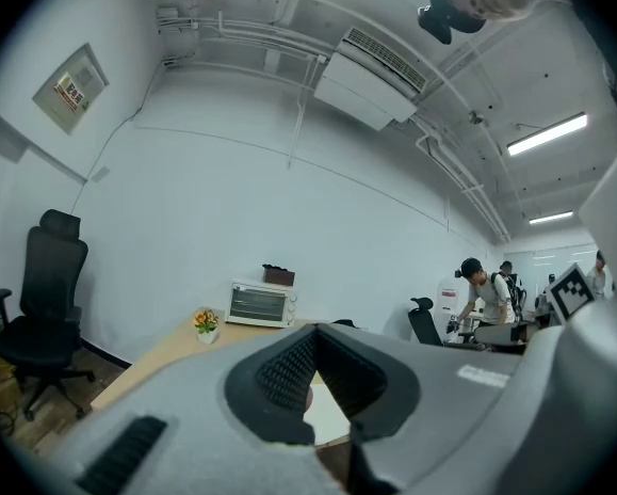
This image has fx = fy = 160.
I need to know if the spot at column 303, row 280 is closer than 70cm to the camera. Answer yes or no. No.
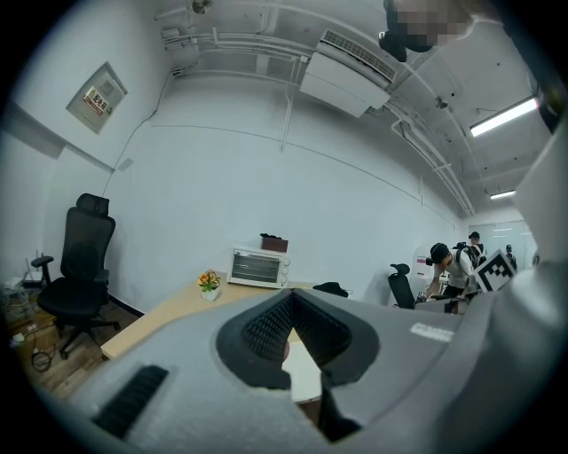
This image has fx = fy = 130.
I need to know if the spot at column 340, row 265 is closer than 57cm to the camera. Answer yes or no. No.
